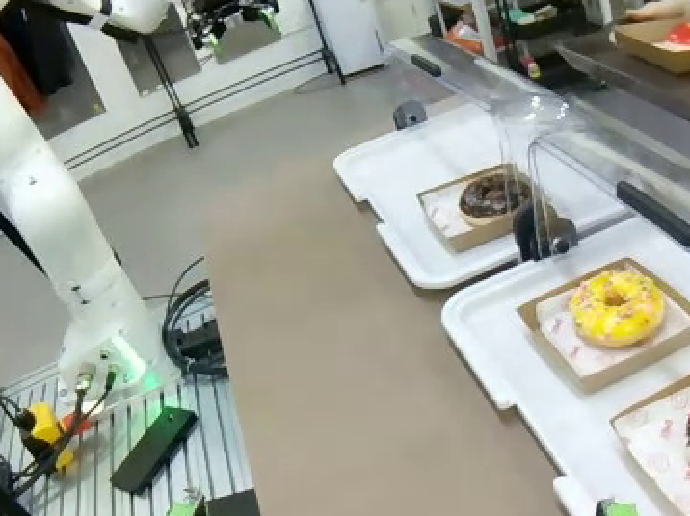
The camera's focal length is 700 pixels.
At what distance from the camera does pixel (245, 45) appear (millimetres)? Close to 4300 millimetres.
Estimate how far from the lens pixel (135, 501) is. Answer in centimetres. Approximately 88.4 centimetres.
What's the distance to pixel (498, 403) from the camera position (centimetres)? That's 60.4 centimetres.
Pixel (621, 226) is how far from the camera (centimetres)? Roughly 76.6 centimetres.
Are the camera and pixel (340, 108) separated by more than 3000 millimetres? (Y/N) Y
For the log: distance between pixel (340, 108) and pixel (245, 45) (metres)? The distance is about 0.889 metres.
